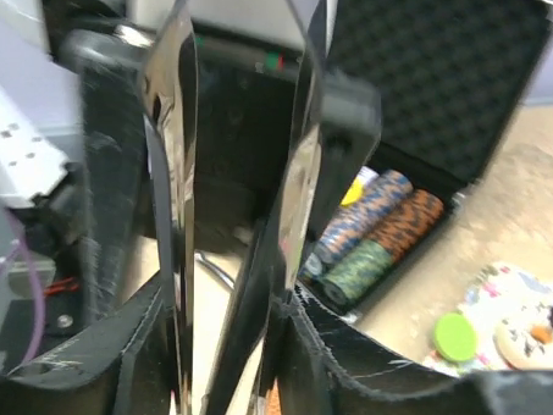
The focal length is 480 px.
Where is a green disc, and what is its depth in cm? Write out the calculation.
Location: (454, 332)
Edge pixels: (433, 337), (476, 337)
Size in pixels = 476 − 433 = 43 px
Physical size ≈ 4.1 cm
Distance from the camera = focal length × physical size / size in pixels = 480 × 4.1 / 43 = 45.8 cm
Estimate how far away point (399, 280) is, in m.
0.516
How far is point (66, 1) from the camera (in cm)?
23.8
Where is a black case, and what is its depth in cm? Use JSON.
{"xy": [452, 45], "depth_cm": 49.4}
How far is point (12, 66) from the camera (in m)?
0.713
